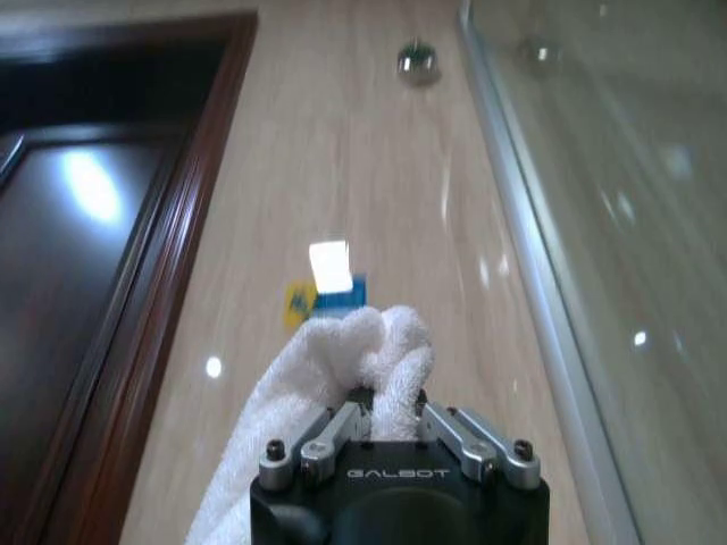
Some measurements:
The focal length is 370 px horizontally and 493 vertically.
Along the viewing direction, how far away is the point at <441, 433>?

about 151 mm

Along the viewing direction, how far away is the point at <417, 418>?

about 176 mm

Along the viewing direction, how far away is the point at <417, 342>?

about 200 mm

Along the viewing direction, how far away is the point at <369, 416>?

about 180 mm

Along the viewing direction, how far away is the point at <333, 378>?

about 200 mm

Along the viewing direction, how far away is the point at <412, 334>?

about 200 mm

